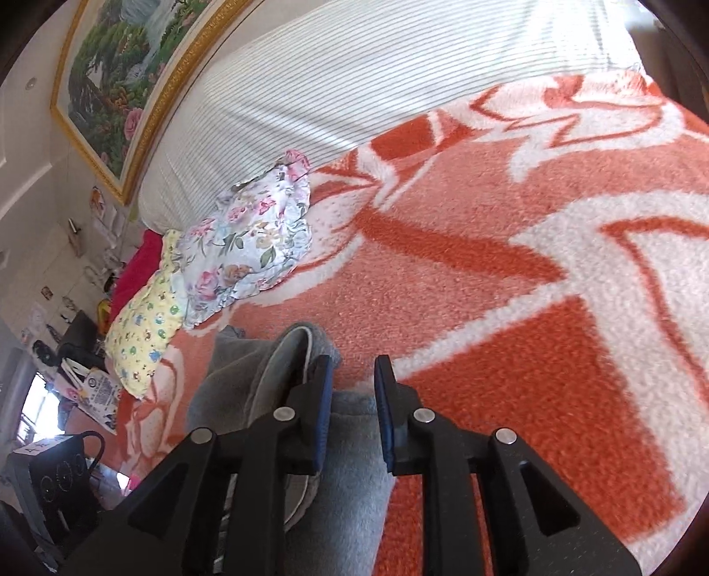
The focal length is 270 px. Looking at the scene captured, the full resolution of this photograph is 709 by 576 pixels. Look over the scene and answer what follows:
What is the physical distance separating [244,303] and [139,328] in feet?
1.371

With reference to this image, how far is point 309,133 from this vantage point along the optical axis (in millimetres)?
467

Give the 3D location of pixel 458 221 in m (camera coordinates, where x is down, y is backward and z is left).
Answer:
(-0.072, -0.257, -0.109)

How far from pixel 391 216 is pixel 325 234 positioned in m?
0.151

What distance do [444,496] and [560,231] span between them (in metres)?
0.217

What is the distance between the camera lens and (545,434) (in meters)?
0.108

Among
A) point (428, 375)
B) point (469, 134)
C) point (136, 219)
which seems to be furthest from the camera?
point (136, 219)

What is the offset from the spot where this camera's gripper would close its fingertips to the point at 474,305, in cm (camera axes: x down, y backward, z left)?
(-2.7, -6.7, -9.4)

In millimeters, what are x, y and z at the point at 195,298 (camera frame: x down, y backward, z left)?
(16, -610, 396)

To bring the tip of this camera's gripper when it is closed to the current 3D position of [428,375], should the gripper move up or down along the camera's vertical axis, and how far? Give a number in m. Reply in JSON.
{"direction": "down", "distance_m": 0.025}

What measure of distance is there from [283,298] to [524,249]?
0.334m

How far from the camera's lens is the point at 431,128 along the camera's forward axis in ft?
1.311

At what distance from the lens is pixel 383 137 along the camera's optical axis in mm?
437

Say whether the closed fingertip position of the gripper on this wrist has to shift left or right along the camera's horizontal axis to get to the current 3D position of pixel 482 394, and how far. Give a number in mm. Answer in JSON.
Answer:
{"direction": "right", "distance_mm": 82}

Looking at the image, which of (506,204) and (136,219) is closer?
(506,204)

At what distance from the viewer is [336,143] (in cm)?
47.8

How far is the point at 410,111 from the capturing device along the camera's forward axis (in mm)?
399

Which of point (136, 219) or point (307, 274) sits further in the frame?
point (136, 219)

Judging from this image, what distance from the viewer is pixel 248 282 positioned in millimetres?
516

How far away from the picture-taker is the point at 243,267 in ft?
1.654

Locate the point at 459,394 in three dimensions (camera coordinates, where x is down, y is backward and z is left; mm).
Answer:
(68, -163, -71)

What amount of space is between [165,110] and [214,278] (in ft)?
2.478

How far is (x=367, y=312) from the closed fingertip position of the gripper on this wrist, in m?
0.145

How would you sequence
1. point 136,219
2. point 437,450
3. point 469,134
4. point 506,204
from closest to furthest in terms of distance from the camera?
point 437,450 → point 506,204 → point 469,134 → point 136,219

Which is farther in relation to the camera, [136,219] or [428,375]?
[136,219]

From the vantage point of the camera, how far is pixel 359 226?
393mm

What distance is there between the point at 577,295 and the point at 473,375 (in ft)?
0.311
